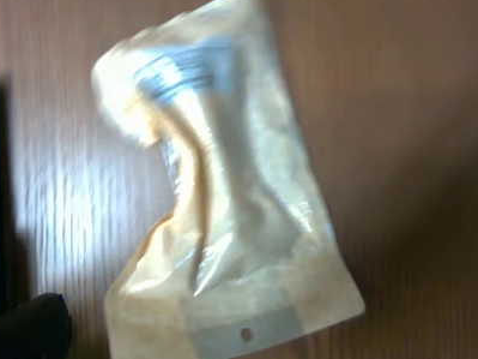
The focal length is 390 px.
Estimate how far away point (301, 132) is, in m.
0.267
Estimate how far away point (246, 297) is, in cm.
24.2
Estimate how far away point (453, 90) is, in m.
0.271
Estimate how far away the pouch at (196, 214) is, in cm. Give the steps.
Physical size ≈ 19.8 cm
Edge pixels: (136, 34), (244, 354)
Size in the image = √((244 − 136)² + (354 − 34)²) = 338 px
Depth = focal length × physical size / size in the image = 390 × 19.8 / 338 = 22.8 cm
